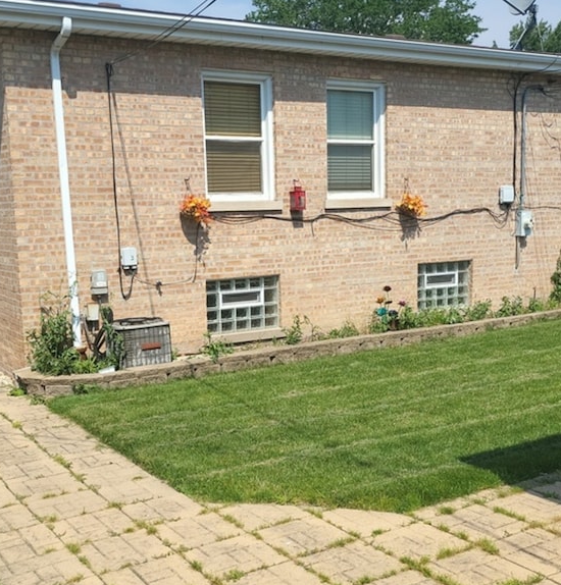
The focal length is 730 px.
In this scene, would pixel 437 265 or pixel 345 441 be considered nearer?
pixel 345 441

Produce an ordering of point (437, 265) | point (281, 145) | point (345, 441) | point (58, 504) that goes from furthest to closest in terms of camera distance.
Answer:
1. point (437, 265)
2. point (281, 145)
3. point (345, 441)
4. point (58, 504)

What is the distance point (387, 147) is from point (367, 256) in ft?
5.27

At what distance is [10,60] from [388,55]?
498cm

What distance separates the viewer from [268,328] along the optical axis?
10.1 m

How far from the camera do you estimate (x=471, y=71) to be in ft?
37.4

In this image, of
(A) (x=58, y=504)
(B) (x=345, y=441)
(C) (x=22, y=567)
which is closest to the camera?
(C) (x=22, y=567)

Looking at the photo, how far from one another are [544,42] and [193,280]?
51.4 m

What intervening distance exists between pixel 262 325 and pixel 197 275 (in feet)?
4.26

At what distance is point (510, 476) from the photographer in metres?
5.11

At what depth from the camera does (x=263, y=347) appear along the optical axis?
9.78 m

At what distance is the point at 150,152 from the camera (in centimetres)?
888

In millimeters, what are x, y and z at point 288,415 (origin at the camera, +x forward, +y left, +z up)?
(6842, -72, -1159)

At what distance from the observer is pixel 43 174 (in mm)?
8219

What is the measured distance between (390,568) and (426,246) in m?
7.86

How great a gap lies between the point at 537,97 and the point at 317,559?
33.9ft

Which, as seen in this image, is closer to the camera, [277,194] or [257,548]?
[257,548]

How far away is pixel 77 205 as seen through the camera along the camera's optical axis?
8435 millimetres

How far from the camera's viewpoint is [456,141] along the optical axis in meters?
11.3

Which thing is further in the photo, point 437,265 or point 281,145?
point 437,265

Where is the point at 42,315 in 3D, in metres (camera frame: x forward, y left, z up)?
(8.28, 2.72, -0.26)

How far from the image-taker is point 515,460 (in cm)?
536

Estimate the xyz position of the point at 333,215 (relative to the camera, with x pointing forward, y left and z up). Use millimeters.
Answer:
(10300, -740, 1085)
